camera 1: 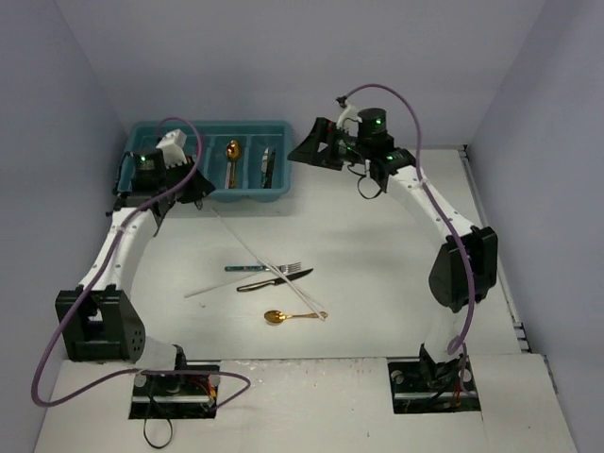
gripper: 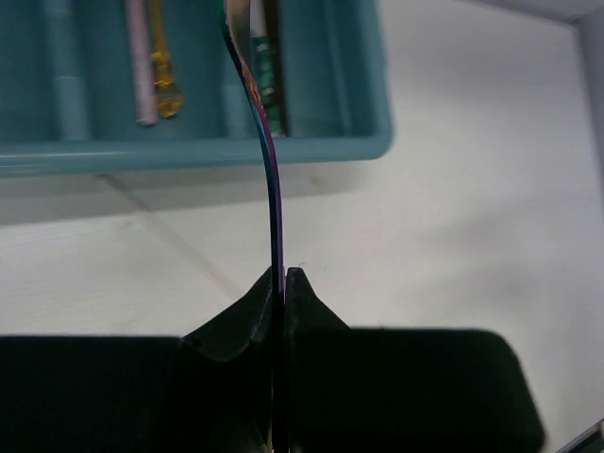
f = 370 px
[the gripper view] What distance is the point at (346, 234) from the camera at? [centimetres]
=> 41.6
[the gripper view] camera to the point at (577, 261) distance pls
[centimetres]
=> 62.6
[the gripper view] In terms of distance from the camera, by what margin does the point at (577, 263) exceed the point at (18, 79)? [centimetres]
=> 34.5
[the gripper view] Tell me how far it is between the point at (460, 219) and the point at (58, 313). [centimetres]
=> 47.1
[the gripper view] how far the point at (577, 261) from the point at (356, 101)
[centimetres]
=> 53.7
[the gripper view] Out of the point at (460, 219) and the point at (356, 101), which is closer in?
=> point at (356, 101)
